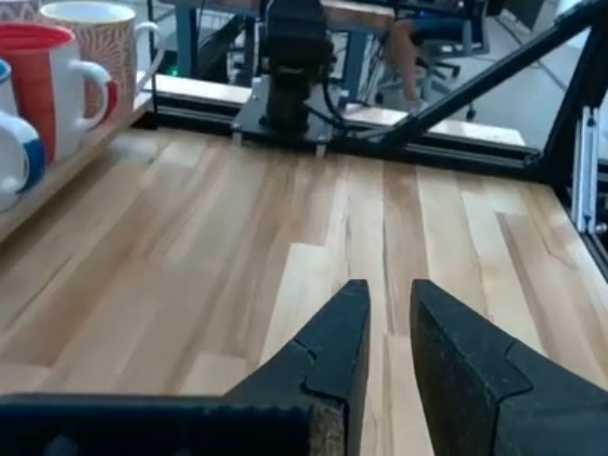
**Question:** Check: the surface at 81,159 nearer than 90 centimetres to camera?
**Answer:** yes

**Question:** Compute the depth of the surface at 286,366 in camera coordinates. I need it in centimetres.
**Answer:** approx. 6.6 centimetres

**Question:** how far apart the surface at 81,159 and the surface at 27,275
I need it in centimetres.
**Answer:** approx. 12.4 centimetres

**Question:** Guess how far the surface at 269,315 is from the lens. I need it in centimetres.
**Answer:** approx. 38.6 centimetres

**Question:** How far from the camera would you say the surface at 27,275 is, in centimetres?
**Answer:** approx. 40.2 centimetres

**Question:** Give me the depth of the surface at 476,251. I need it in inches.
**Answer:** approx. 18.8 inches

